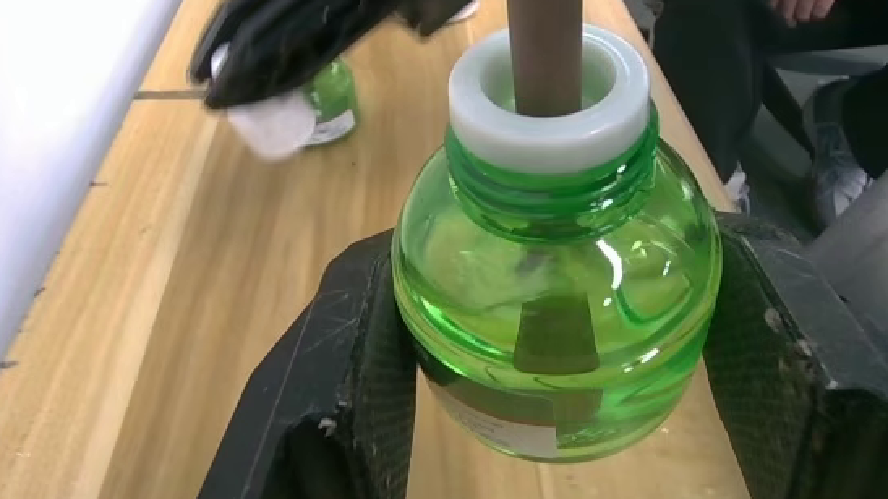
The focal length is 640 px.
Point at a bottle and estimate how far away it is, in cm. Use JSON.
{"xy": [556, 240], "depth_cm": 6.9}
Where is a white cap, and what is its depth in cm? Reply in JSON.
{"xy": [589, 138], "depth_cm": 6.2}
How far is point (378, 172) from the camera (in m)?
0.293
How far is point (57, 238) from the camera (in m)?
0.283
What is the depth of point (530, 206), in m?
0.066
